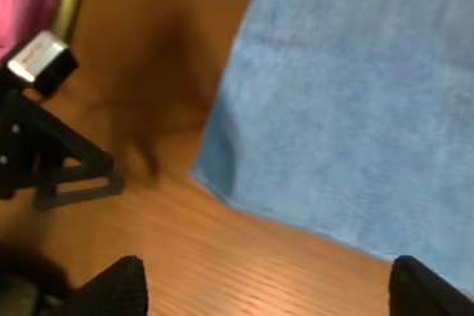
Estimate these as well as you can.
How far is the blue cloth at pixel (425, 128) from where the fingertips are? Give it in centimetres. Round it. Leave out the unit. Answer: 24
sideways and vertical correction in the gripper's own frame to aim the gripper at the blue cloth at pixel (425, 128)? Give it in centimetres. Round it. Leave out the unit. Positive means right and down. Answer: (12, 5)
